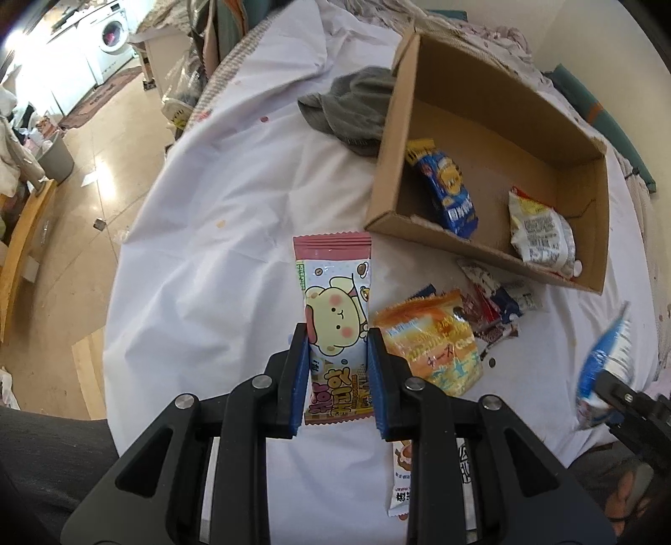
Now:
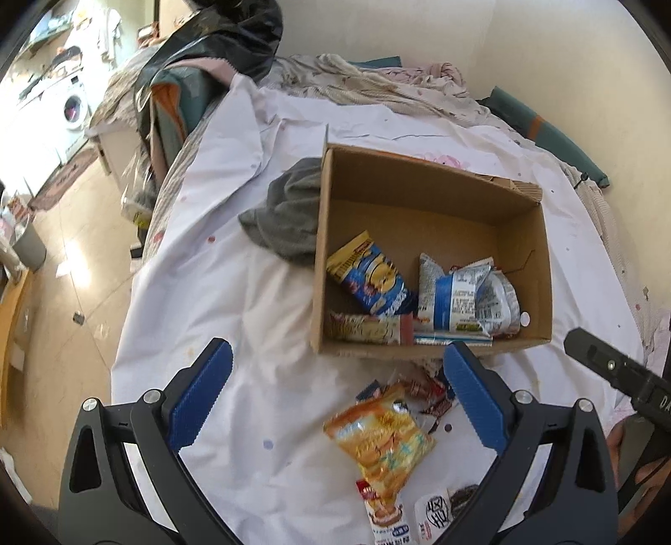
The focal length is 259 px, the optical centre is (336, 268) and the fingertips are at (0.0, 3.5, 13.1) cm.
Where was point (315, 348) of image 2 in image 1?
[386, 213]
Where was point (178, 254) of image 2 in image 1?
[224, 127]
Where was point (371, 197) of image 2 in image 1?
[445, 102]
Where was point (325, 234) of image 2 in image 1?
[409, 109]
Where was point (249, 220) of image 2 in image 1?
[311, 101]
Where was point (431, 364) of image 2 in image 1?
[489, 282]
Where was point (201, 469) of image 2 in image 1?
[203, 366]
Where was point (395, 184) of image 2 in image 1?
[474, 92]
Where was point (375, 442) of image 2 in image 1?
[429, 351]
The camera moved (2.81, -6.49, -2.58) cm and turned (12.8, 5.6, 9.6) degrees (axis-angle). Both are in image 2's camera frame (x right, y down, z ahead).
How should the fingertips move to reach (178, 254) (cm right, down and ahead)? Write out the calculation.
In image 1: (224, 127)
Lens distortion: too large to triangulate
Depth by eye ≈ 29.2 cm
Right of the camera ≈ -20.8 cm
Down from the camera ≈ -1.9 cm
Offset = (right, down, depth) - fingertips = (-20.8, -1.9, 29.2) - (0.0, 3.5, 13.1) = (-20.8, -5.4, 16.1) cm
Between the fingers? no
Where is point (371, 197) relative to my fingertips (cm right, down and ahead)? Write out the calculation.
In image 1: (445, 102)
Lens distortion: too large to triangulate
Depth by eye ≈ 30.8 cm
Right of the camera ≈ 4.2 cm
Down from the camera ≈ -8.8 cm
Offset = (right, down, depth) - fingertips = (4.2, -8.8, 30.8) - (0.0, 3.5, 13.1) = (4.2, -12.3, 17.7) cm
Between the fingers? no
